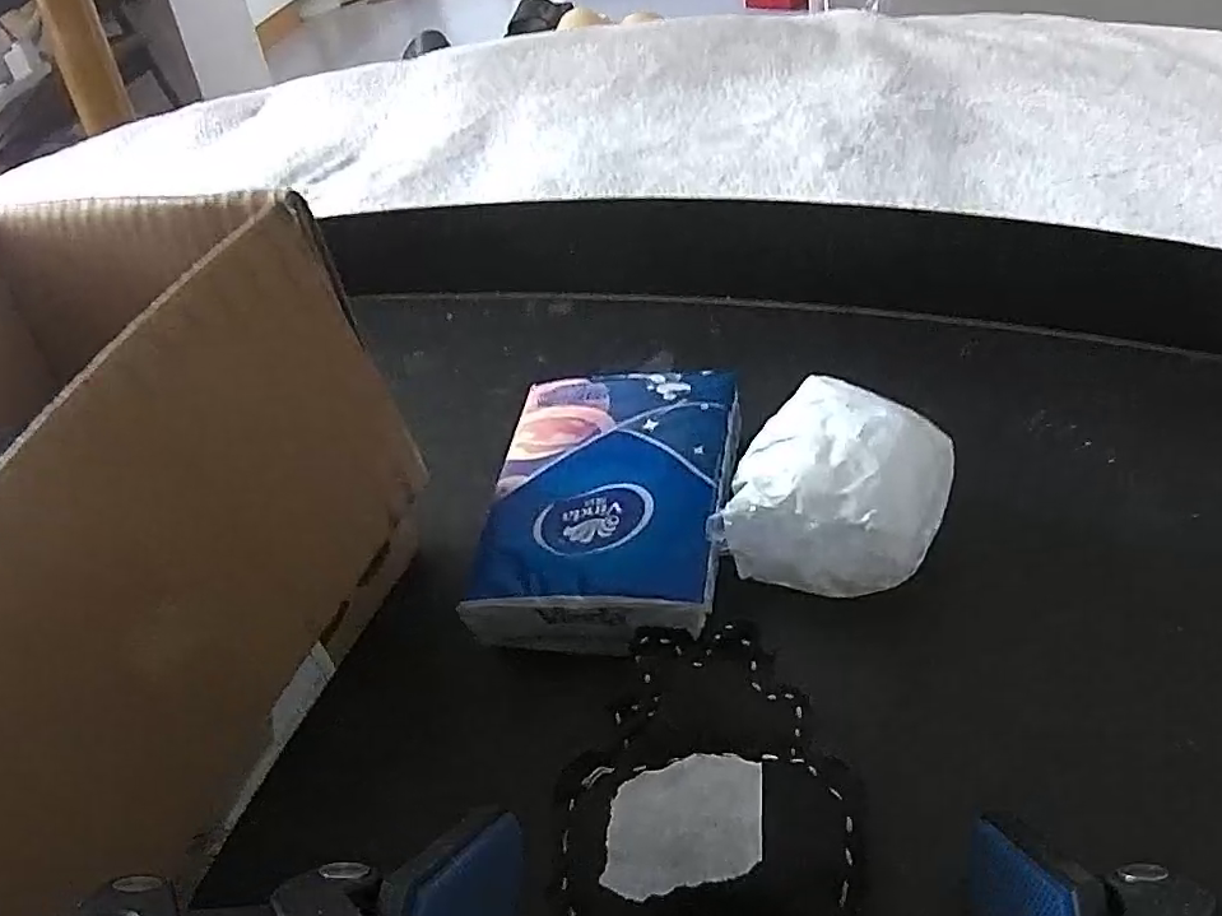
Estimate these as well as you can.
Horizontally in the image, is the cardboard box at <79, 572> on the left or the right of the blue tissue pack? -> left
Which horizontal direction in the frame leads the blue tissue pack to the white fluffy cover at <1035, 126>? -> right
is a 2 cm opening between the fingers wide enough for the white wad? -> no
